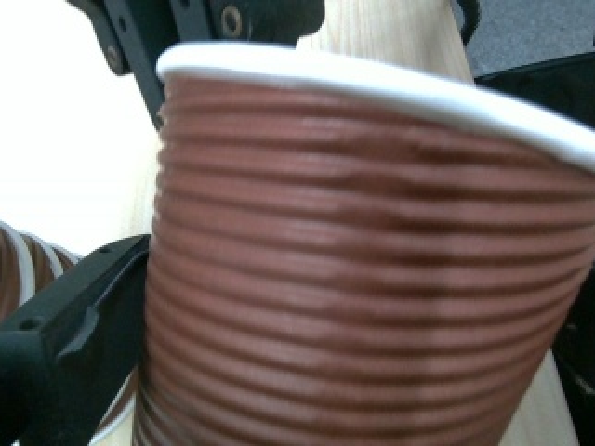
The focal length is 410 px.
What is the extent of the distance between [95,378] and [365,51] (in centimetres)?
22.8

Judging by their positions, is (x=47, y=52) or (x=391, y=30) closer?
(x=391, y=30)

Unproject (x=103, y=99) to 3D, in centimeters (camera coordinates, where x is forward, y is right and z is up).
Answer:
(27.9, -13.4, 8.5)

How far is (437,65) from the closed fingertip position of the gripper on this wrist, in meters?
0.16

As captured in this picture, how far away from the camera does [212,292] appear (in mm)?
55

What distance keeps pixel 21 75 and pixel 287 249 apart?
0.36 m

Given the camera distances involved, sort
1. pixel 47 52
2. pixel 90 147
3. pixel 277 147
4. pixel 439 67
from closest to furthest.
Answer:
pixel 277 147 < pixel 439 67 < pixel 90 147 < pixel 47 52

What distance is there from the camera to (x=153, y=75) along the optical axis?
0.349 ft

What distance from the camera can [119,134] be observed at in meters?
0.26

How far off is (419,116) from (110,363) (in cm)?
6.4

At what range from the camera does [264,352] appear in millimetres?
52

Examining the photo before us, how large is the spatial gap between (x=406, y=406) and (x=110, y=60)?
0.364 feet

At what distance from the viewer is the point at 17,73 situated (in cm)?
31.6

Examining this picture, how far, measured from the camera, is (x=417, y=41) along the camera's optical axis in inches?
9.19

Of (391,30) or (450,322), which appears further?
(391,30)

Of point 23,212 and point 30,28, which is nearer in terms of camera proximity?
point 23,212

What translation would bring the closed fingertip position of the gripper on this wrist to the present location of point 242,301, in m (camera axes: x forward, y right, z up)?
(-0.061, -0.018, -0.003)

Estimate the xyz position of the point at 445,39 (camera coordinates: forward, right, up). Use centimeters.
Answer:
(22.9, 8.5, 10.5)

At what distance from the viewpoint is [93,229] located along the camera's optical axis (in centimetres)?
23.6

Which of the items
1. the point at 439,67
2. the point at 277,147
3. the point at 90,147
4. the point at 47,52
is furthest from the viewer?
the point at 47,52

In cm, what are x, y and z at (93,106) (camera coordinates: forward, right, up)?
(27.8, -14.0, 8.0)

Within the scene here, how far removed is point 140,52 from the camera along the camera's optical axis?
0.10 m

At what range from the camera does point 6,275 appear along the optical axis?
5.30 inches

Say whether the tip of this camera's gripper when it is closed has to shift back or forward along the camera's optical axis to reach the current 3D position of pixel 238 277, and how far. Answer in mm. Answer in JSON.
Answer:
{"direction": "back", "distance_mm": 61}

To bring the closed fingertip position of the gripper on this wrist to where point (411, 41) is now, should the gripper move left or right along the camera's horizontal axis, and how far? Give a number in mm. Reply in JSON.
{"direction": "right", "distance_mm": 56}

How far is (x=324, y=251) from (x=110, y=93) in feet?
0.93

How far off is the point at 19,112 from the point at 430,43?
11.36 inches
